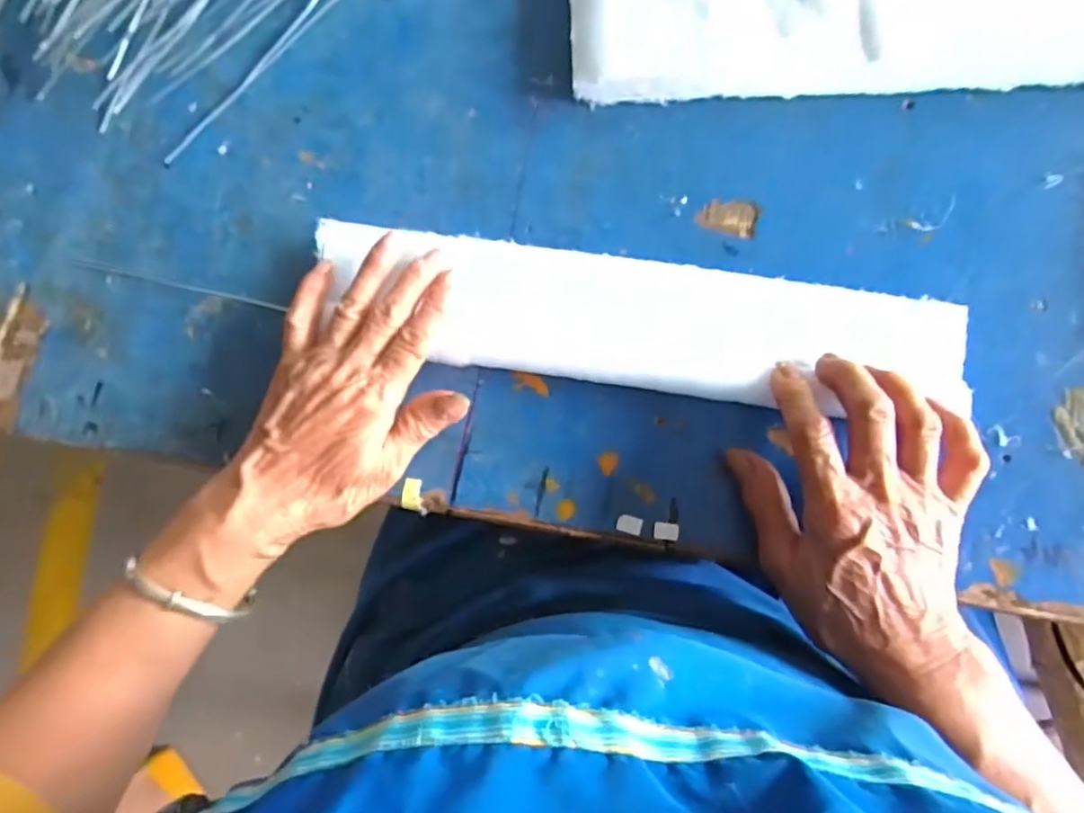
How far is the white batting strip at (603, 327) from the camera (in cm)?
31.8
